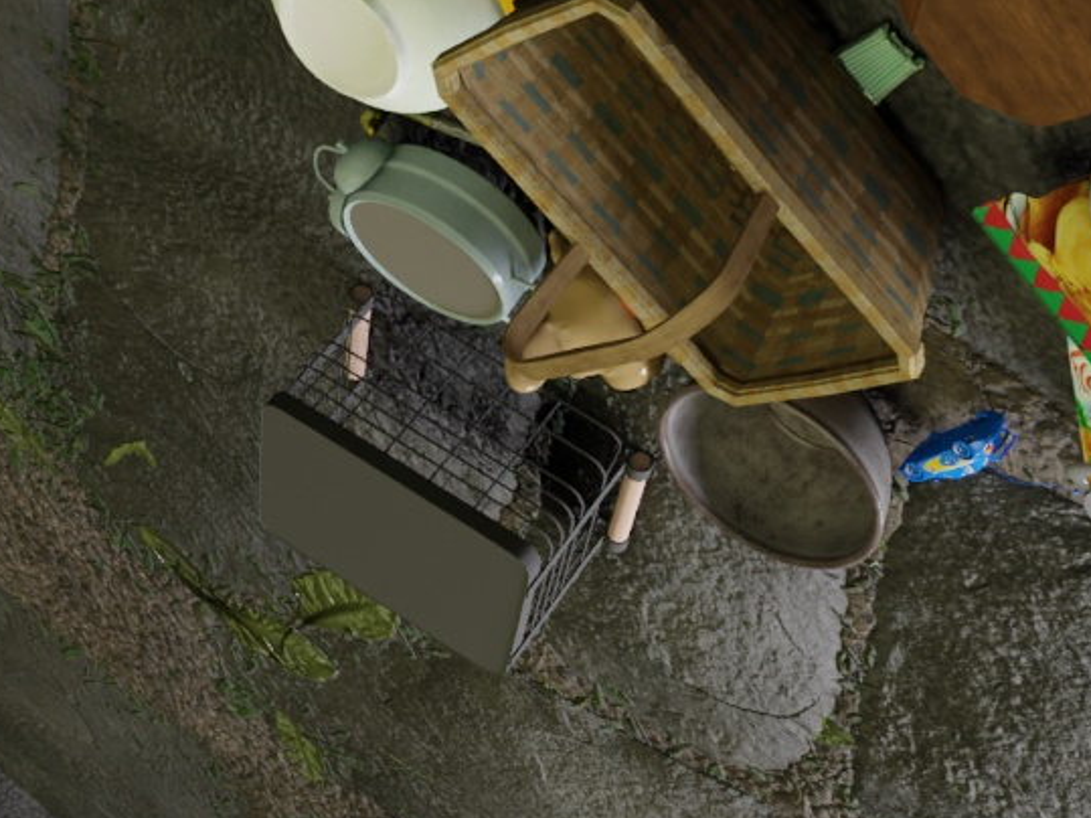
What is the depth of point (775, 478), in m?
1.044
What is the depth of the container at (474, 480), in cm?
124.6
